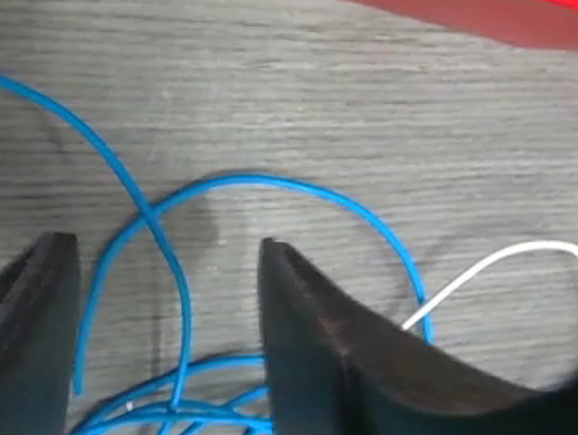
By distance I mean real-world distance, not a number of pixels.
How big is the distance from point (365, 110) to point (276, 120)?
23mm

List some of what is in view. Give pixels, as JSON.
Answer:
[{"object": "white cable", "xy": [543, 246]}, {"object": "blue cable", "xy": [174, 254]}]

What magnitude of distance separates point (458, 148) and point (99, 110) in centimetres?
9.1

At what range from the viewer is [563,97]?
20.3 centimetres

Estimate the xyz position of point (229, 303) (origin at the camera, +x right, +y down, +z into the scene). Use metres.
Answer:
(-0.014, 0.020, 0.172)

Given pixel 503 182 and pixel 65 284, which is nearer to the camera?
pixel 65 284

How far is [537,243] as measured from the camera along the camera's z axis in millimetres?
198

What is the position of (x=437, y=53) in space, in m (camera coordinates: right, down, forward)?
(0.035, -0.039, 0.182)

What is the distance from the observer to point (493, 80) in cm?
19.1

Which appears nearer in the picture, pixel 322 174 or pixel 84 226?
pixel 84 226

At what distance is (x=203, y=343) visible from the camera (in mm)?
172

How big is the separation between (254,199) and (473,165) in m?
0.060

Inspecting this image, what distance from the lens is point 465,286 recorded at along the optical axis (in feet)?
0.665

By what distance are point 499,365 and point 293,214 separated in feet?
0.263

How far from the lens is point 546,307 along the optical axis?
217 millimetres

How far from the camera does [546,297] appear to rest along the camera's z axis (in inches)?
8.53

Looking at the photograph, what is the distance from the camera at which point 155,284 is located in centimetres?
16.3

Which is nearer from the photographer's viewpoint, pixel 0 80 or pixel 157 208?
pixel 0 80
